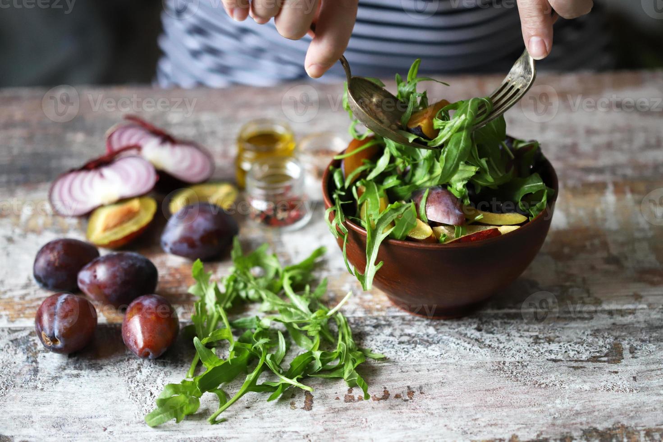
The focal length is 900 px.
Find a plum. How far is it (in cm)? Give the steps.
Location: (118, 278)
Endpoints: (78, 283), (157, 273)
Apparent size = sqrt((157 - 78)^2 + (283 - 273)^2) = 80 px
True size: about 5.3 cm
Distance = focal length * true size / apparent size = 900 * 5.3 / 80 = 59.6 cm
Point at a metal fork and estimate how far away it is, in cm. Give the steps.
Location: (509, 89)
Endpoints: (475, 129), (533, 60)
Apparent size = sqrt((533 - 475)^2 + (129 - 60)^2) = 90 px
True size: about 5.5 cm
Distance = focal length * true size / apparent size = 900 * 5.5 / 90 = 55.0 cm
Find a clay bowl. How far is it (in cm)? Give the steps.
Location: (450, 263)
Endpoints: (350, 263), (539, 249)
Apparent size = sqrt((539 - 350)^2 + (263 - 249)^2) = 190 px
True size: about 11.3 cm
Distance = focal length * true size / apparent size = 900 * 11.3 / 190 = 53.5 cm
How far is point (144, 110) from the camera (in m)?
0.83
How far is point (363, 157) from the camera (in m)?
0.58
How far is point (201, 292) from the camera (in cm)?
60.2
